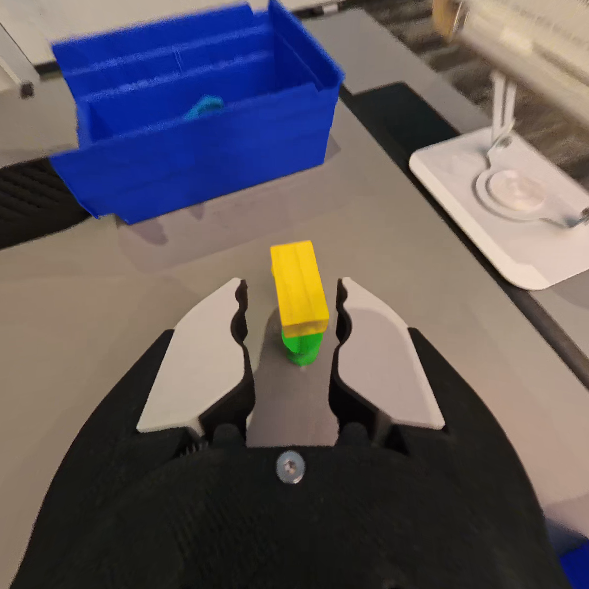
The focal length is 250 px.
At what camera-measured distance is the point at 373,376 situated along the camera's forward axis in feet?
0.24

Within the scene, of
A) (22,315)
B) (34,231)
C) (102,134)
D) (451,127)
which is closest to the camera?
(22,315)

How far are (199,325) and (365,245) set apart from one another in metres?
0.23

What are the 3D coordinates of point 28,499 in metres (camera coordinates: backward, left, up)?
(-0.194, 0.209, -0.161)

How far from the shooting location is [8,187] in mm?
313

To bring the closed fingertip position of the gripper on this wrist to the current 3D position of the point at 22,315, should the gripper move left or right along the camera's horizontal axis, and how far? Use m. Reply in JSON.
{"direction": "left", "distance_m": 0.285}

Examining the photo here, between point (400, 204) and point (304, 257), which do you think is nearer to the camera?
point (304, 257)

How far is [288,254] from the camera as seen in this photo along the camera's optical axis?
0.17m

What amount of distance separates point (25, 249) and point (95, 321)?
0.484 ft

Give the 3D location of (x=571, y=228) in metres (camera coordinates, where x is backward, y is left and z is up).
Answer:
(-0.280, -0.315, 0.075)

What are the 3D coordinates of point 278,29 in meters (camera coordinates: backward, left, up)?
(-0.333, 0.022, 0.356)

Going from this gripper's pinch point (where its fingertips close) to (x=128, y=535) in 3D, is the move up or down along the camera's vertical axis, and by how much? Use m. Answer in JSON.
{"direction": "down", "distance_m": 0.047}

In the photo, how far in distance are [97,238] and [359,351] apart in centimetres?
34.9

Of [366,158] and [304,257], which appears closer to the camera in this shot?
[304,257]

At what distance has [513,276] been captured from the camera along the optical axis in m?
0.26

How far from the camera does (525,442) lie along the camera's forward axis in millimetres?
202

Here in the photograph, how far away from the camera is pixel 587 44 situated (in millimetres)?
159

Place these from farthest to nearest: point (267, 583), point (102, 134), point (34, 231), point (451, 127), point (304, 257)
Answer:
1. point (451, 127)
2. point (102, 134)
3. point (34, 231)
4. point (304, 257)
5. point (267, 583)

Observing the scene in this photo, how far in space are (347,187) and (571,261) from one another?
256 millimetres

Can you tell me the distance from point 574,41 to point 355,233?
0.20 m

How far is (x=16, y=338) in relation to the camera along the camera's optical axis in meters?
0.25

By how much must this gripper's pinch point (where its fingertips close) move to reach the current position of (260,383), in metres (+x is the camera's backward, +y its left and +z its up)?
(-0.081, 0.029, -0.089)

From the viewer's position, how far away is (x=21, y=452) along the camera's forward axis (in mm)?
208

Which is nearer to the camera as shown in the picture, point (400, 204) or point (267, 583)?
point (267, 583)

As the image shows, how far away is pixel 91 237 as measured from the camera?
0.30 meters

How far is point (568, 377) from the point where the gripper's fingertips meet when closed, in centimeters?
27.0

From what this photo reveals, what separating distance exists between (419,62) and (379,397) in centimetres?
60.9
